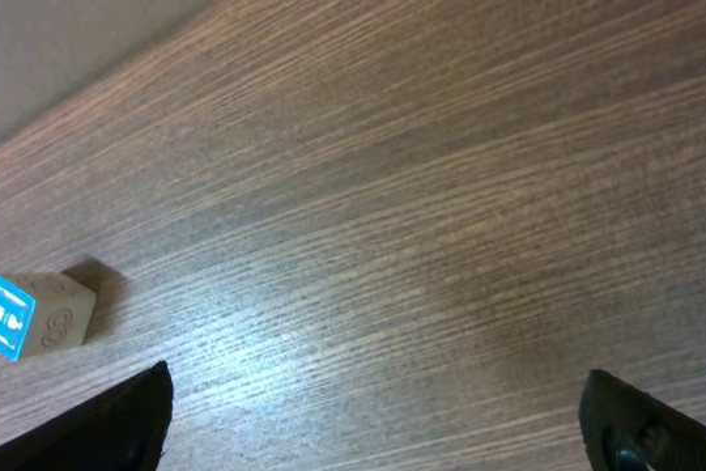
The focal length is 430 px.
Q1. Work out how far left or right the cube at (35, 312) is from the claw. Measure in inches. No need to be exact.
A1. 6 in left

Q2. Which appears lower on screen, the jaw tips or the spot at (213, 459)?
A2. the spot at (213, 459)

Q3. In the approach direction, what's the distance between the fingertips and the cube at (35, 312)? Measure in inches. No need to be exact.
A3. 3 in

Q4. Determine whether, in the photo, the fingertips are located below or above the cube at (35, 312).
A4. below

